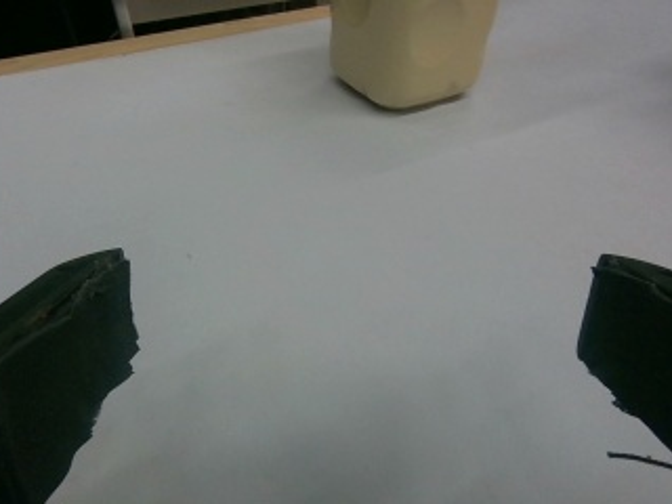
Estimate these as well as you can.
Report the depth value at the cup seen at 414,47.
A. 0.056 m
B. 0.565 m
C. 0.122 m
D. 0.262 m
D

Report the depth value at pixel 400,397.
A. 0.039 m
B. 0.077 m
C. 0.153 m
C

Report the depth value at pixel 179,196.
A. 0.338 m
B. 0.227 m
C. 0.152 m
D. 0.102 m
B

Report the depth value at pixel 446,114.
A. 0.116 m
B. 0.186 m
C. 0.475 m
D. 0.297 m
D

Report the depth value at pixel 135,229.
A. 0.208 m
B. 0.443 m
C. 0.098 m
A

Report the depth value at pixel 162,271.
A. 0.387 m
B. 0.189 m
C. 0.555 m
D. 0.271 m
B

